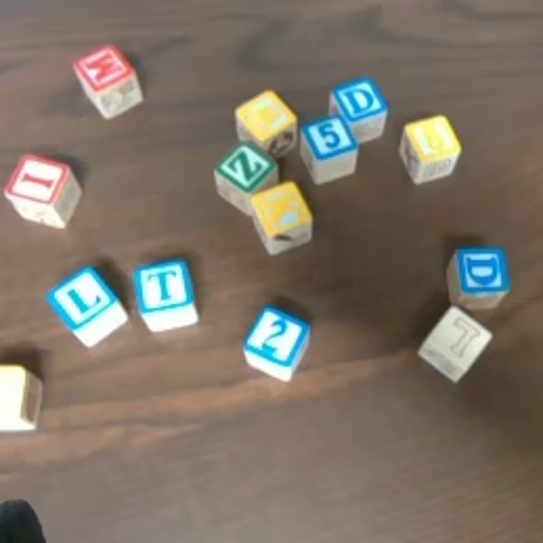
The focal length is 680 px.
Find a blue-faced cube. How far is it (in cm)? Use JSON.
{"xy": [84, 302], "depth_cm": 38.9}
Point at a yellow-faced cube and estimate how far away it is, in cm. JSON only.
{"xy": [1, 391], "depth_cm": 36.6}
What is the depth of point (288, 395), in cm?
41.5
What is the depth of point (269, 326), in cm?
39.7
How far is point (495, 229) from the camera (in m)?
0.47
